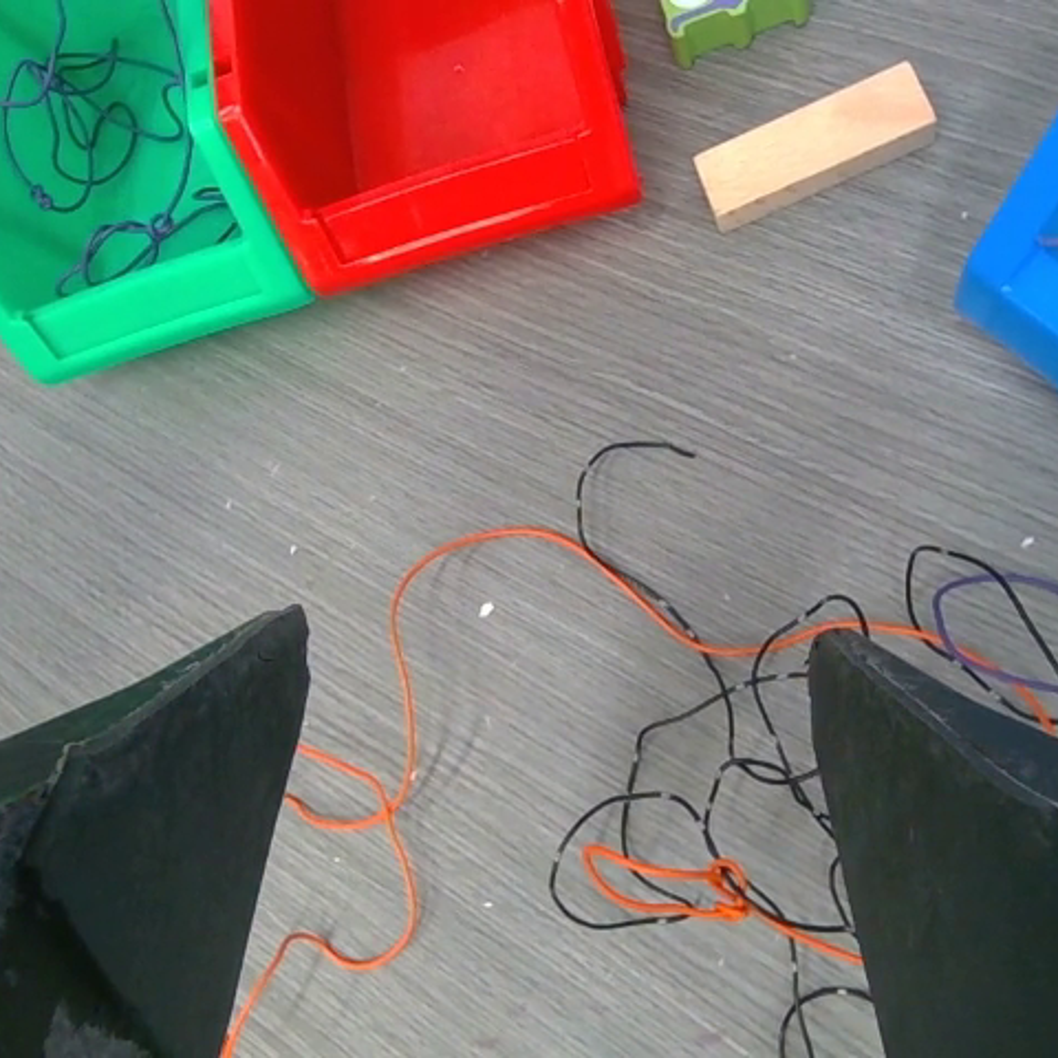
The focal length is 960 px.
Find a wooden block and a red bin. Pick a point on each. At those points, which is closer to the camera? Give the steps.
Wooden block: pixel (856, 131), depth ≈ 30.7 cm
Red bin: pixel (419, 115), depth ≈ 37.0 cm
Depths: 30.7 < 37.0
Closer to the camera: wooden block
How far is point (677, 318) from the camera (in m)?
0.33
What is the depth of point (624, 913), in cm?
30.0
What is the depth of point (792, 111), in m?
0.33
